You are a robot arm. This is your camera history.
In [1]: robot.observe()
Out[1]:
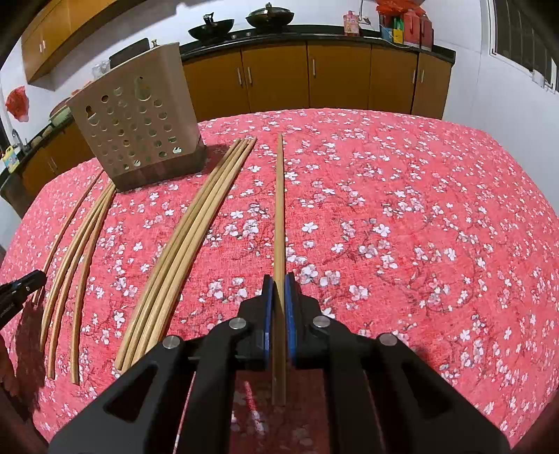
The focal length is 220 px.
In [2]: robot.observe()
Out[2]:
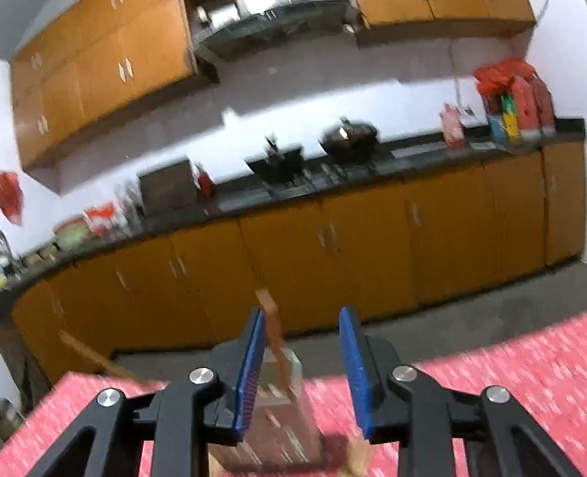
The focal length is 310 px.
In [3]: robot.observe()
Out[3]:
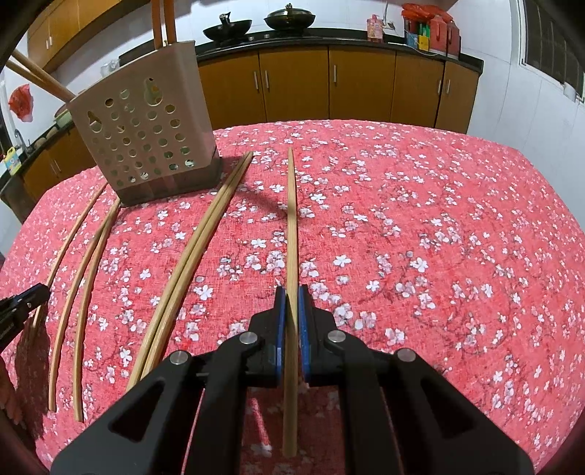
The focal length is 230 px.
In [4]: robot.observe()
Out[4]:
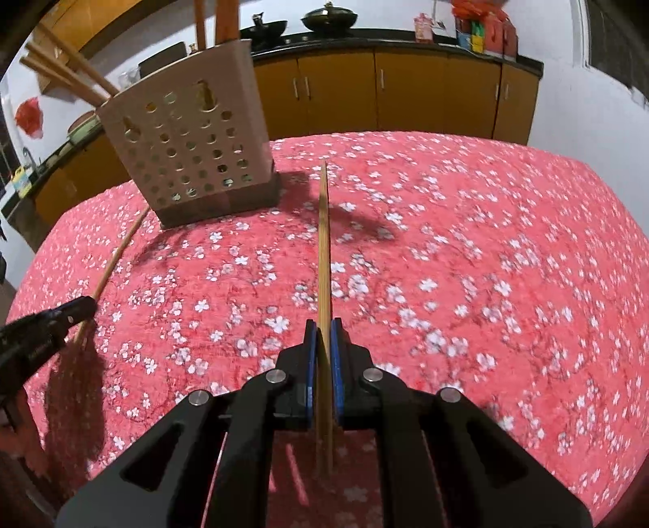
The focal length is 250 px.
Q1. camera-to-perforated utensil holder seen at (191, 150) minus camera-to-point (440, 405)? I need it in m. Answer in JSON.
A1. {"result_m": 0.098}

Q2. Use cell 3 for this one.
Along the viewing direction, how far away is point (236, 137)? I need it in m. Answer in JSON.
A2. {"result_m": 0.277}

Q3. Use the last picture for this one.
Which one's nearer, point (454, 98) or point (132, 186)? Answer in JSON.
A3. {"result": "point (132, 186)"}

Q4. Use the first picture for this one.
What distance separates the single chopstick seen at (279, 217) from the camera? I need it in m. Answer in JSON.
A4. {"result_m": 0.159}

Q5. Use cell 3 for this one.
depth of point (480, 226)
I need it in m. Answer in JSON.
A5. {"result_m": 0.153}

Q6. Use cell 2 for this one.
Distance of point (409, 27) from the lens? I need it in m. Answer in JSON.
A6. {"result_m": 1.309}

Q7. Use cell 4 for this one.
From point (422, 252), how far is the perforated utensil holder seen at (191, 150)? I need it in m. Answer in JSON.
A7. {"result_m": 0.187}

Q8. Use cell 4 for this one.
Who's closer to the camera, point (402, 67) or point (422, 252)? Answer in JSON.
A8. {"result": "point (422, 252)"}

